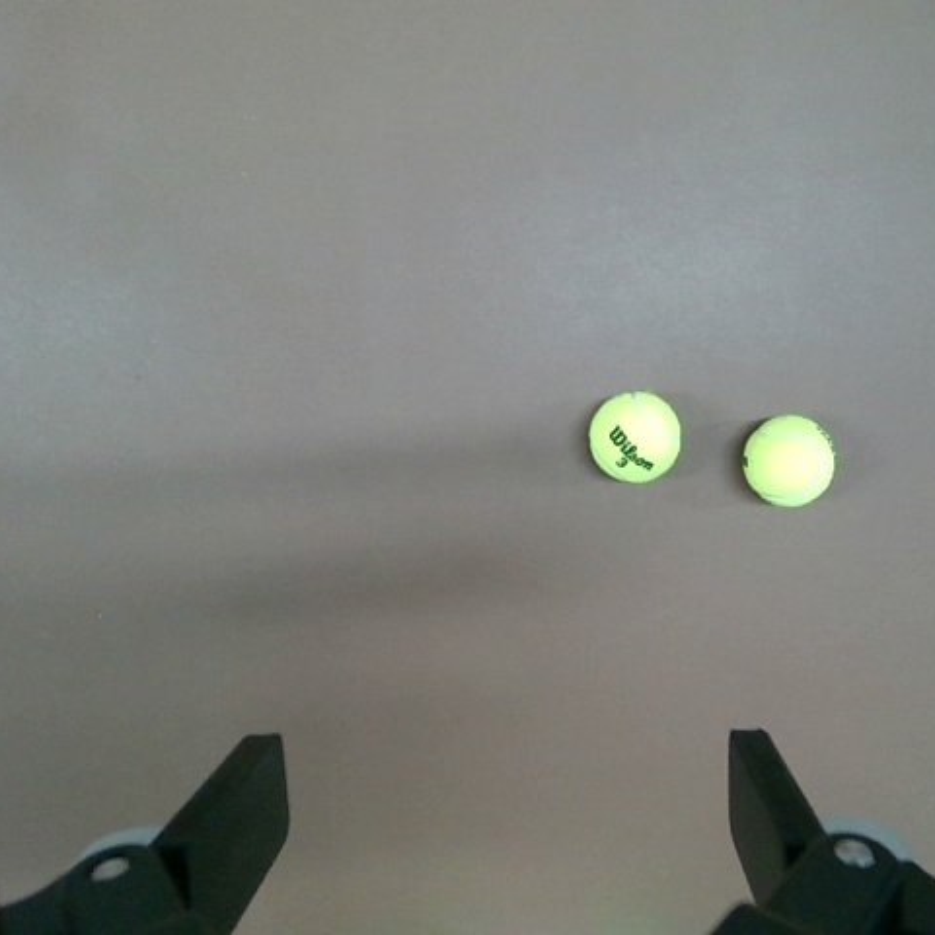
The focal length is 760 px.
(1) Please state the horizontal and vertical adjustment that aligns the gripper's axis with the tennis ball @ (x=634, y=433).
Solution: The in-plane displacement from the gripper axis to the tennis ball @ (x=634, y=433) amounts to 68 millimetres right and 43 millimetres up.
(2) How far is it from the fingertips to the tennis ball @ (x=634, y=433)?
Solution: The distance from the fingertips to the tennis ball @ (x=634, y=433) is 385 millimetres.
